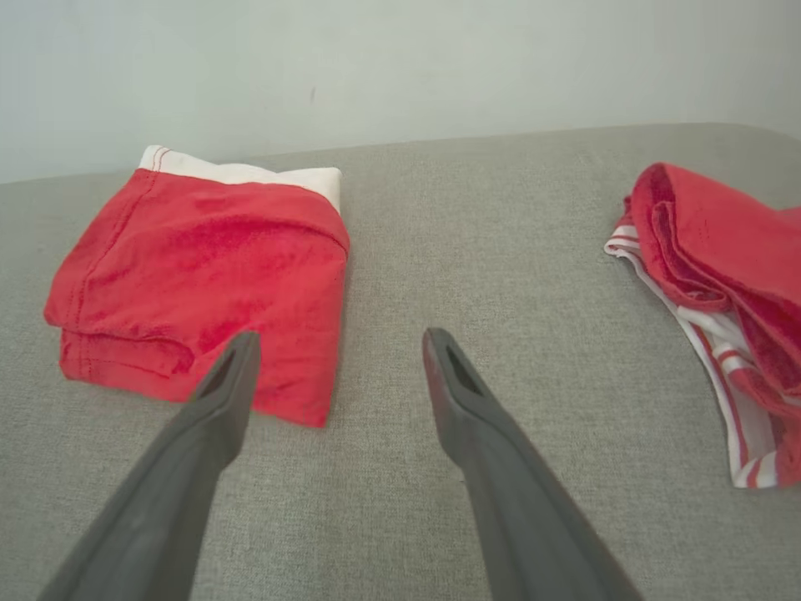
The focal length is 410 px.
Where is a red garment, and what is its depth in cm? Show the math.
Location: (206, 260)
Edge pixels: (62, 264), (342, 300)
Size in pixels = √((342 − 62)² + (300 − 264)²) = 282 px
True size ≈ 16.6 cm
Distance from the camera = focal length × true size ÷ size in pixels = 410 × 16.6 ÷ 282 = 24.1 cm
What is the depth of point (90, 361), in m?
0.22
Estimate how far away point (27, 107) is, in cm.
55.7
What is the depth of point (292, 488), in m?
0.20
